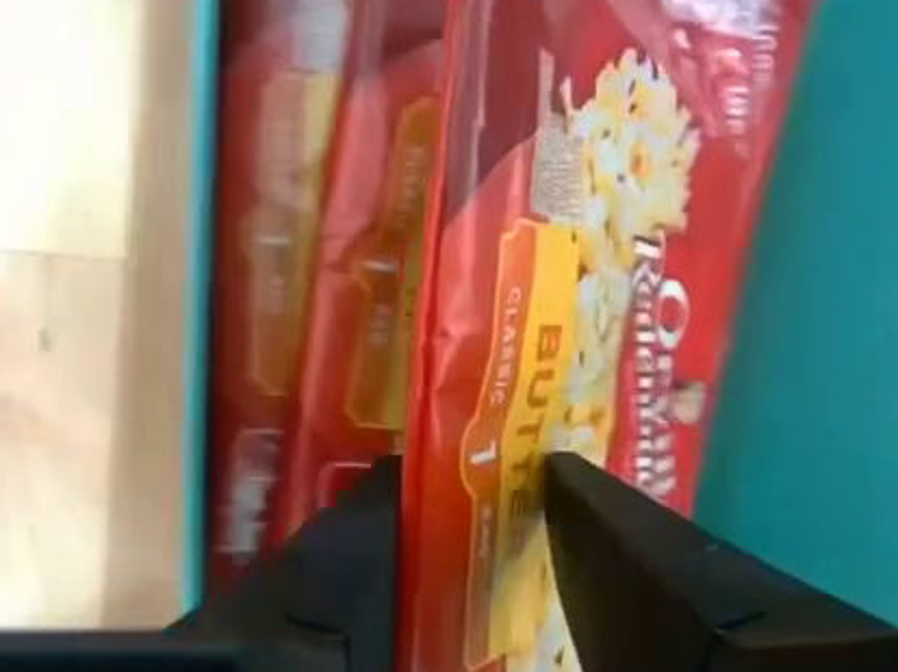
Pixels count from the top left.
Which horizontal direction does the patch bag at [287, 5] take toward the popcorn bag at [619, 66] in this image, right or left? right
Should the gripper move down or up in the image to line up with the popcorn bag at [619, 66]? up
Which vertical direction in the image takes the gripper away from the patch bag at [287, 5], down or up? down
